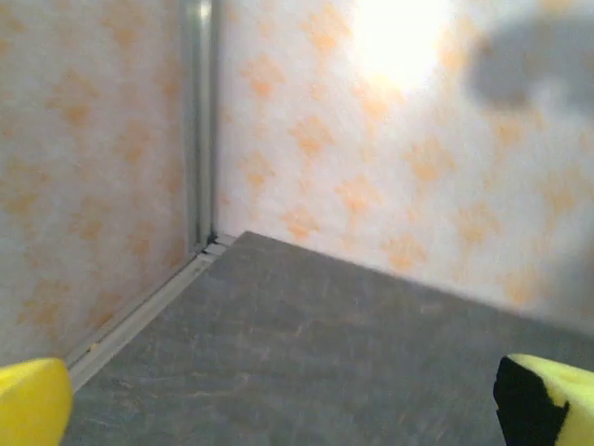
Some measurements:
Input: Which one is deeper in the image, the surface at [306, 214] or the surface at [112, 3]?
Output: Looks like the surface at [306, 214].
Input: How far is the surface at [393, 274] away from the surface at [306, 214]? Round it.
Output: They're about 14 centimeters apart.
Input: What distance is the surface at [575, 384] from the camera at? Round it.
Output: That's 8 centimeters.
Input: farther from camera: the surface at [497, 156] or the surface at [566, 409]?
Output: I think the surface at [497, 156].
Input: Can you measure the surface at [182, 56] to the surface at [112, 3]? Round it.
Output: They're about 12 centimeters apart.
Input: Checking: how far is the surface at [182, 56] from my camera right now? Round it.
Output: Around 50 centimeters.
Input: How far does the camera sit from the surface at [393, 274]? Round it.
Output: The depth is 56 centimeters.
